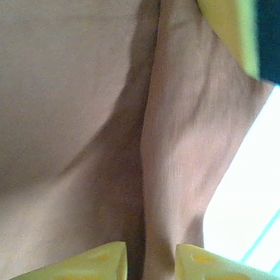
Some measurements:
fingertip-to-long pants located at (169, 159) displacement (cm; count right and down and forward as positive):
1, -1, 5
